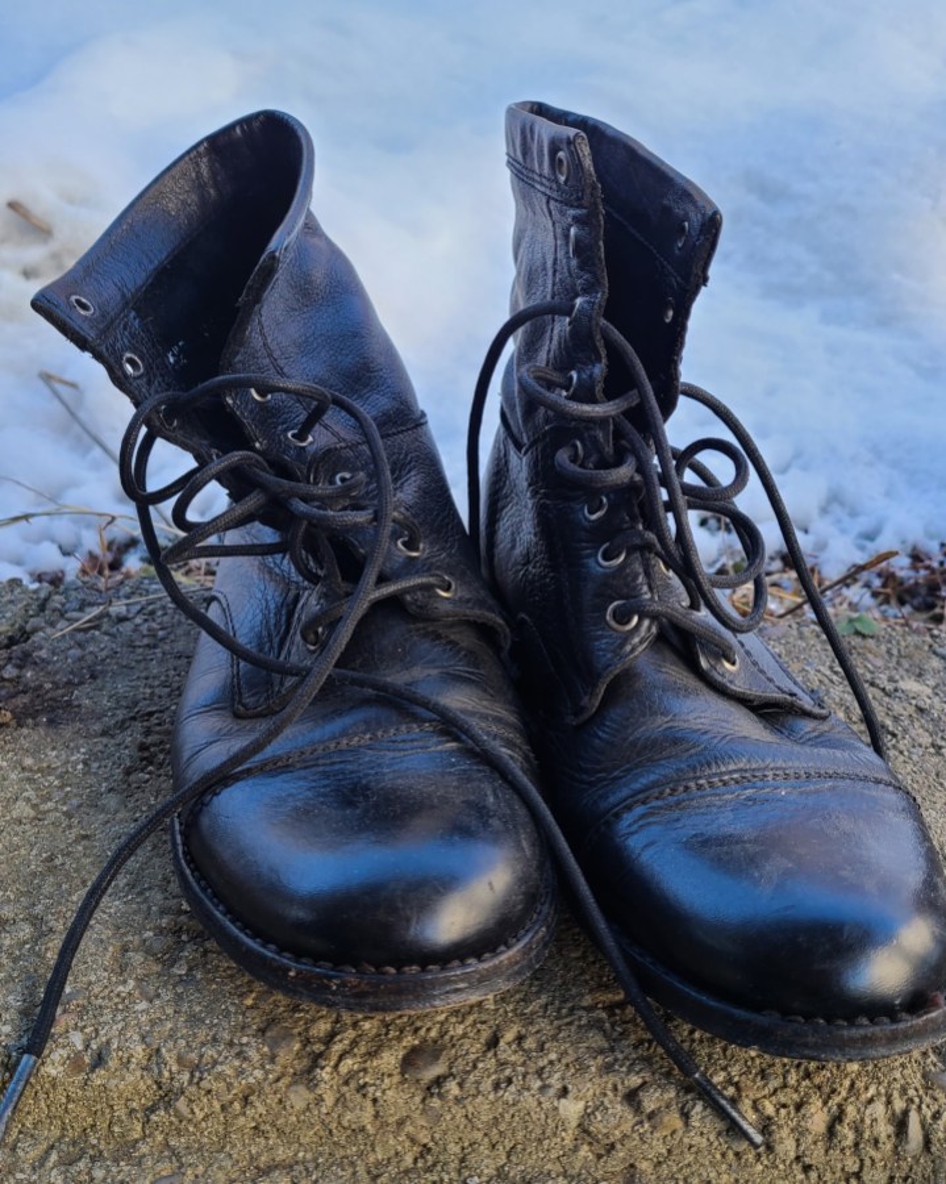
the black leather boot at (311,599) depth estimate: 61.7 centimeters
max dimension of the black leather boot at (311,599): 27.6 centimeters
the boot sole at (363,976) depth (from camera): 52.9 centimeters
